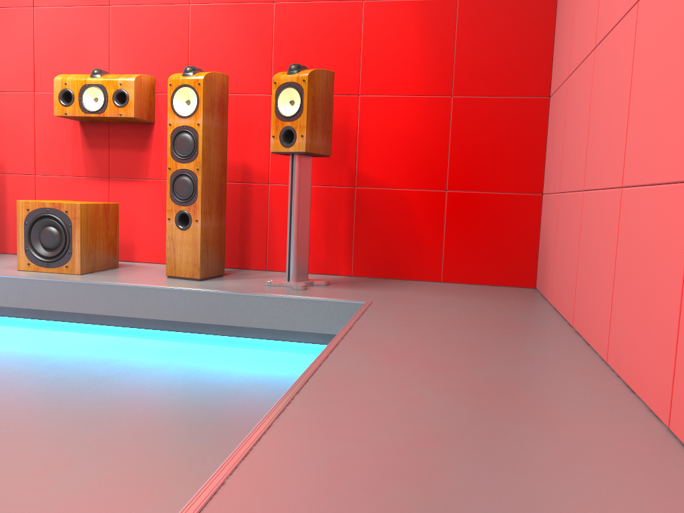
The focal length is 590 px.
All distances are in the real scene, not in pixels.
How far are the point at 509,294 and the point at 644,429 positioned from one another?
5.74 ft

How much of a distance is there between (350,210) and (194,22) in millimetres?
1397

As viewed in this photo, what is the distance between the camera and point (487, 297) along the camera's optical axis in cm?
280

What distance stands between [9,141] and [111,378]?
2.25m

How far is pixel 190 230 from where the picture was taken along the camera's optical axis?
2.92m

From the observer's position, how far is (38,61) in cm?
358

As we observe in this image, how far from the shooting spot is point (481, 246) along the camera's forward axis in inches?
126

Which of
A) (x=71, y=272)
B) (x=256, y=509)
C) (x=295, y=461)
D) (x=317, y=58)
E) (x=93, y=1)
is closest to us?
(x=256, y=509)

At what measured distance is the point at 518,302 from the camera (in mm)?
2699

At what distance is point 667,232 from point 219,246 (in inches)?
88.2

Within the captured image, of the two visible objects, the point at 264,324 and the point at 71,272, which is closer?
the point at 264,324

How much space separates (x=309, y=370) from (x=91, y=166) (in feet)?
8.70

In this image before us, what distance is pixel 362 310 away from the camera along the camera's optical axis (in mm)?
2333

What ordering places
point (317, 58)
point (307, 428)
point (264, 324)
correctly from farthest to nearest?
point (317, 58) > point (264, 324) > point (307, 428)

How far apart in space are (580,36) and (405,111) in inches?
40.9

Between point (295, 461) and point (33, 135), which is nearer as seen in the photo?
point (295, 461)

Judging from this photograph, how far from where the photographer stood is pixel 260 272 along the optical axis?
132 inches

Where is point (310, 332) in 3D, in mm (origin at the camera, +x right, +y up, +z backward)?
(-136, -331, -2586)

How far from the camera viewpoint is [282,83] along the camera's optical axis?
109 inches

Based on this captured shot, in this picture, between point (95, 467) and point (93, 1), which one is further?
point (93, 1)

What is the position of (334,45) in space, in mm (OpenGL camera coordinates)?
(-38, 1152, -3239)

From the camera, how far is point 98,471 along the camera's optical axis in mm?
1451

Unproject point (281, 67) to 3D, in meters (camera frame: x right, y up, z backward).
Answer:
(-0.34, 1.06, -3.30)
